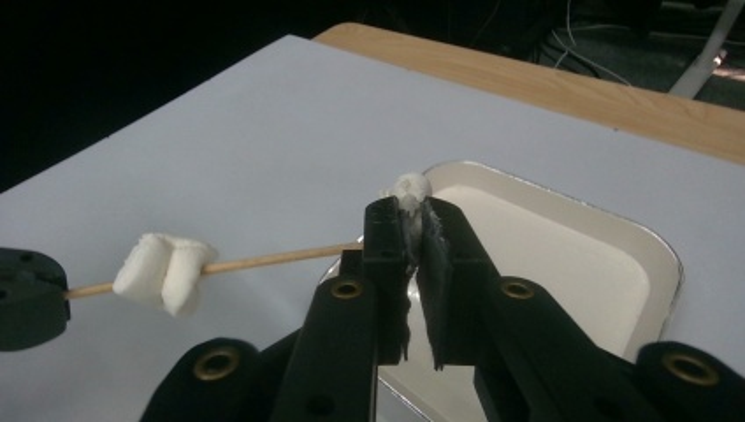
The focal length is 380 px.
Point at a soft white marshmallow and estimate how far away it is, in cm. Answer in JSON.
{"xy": [159, 276], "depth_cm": 10.5}
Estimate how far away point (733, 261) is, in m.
0.20
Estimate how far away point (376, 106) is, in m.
0.36
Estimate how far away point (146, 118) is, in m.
0.41
